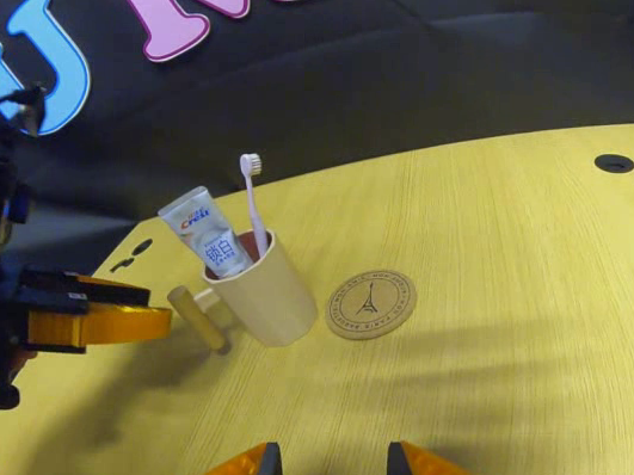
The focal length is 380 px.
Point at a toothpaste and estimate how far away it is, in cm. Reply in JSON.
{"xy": [194, 216], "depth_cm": 31.3}
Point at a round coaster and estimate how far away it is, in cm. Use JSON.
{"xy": [374, 297], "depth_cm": 36.2}
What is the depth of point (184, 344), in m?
0.432
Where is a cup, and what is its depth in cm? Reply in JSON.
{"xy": [268, 297], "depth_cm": 34.2}
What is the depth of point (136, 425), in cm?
35.3
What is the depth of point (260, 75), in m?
0.474
